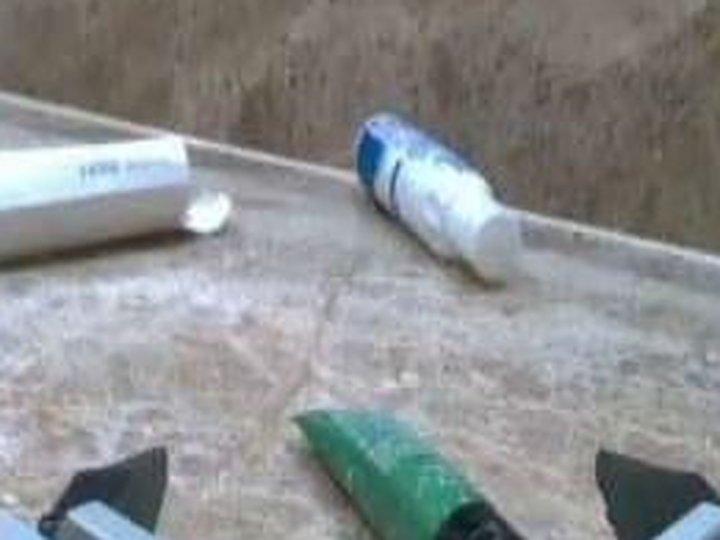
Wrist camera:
Question: From where this photo was taken, how far away is the point at (x=558, y=4)?
Answer: 0.509 metres

Question: For this image, determine the depth of the green stick @ (x=400, y=488).
Answer: 0.251 metres

Question: Tell me the distance from the viewpoint to the point at (x=253, y=474).
Answer: 0.288 metres

Question: What's the distance from my viewpoint to the point at (x=513, y=427)?
Answer: 0.329 metres

Question: Compare the depth of the point at (x=322, y=1) and the point at (x=654, y=397). Which is farther?
Answer: The point at (x=322, y=1)

Question: The point at (x=713, y=103): more than 0.8 metres from the lens or not?
Answer: No

Question: I'd like the distance from the camera to the point at (x=654, y=339).
Answer: 0.408 metres

Question: I'm wondering how far the point at (x=713, y=103) is from the green stick @ (x=400, y=488).
Answer: 0.318 metres

